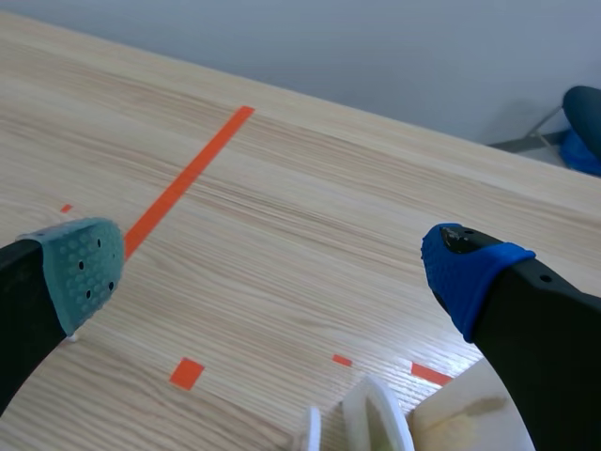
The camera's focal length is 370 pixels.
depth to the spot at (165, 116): 46.8cm
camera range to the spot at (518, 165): 45.4cm
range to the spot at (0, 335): 7.3cm
